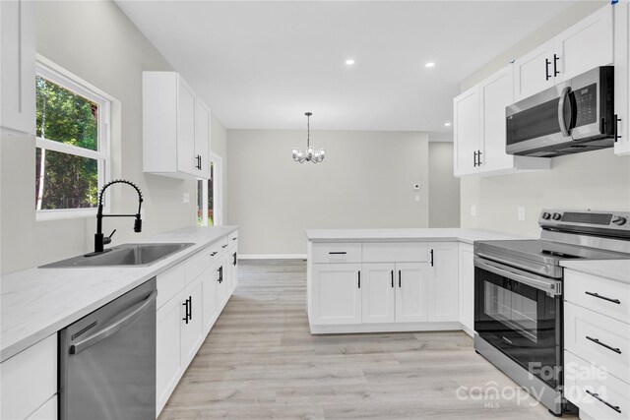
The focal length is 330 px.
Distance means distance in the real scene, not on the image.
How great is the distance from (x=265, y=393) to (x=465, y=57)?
145 inches

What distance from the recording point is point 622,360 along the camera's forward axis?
1459mm

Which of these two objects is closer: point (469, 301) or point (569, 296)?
point (569, 296)

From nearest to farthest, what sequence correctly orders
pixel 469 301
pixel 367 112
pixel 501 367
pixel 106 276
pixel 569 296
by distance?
pixel 106 276 < pixel 569 296 < pixel 501 367 < pixel 469 301 < pixel 367 112

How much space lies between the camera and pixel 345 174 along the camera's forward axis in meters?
7.13

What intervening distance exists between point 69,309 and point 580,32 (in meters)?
2.95

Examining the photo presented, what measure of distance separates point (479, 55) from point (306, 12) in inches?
77.3

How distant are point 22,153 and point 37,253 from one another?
50cm

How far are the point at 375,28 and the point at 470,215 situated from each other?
7.83ft

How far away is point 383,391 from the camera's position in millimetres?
2078

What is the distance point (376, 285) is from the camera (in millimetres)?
2941

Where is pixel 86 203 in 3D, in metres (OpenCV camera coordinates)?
(-1.58, -0.05, 2.29)

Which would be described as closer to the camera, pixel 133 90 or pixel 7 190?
pixel 7 190

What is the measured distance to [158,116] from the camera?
2963 millimetres

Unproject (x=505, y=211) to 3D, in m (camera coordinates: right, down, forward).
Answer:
(1.89, 0.02, 3.28)

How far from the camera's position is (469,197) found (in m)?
3.99

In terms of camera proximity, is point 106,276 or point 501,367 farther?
point 501,367

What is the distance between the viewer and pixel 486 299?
2.41m

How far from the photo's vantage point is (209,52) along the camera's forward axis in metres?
3.39

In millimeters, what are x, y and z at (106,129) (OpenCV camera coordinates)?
(-1610, -624, 2555)

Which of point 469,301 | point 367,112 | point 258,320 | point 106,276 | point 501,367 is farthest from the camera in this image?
point 367,112

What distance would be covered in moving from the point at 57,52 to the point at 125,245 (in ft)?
4.17

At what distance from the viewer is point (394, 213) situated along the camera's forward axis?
7.25 meters
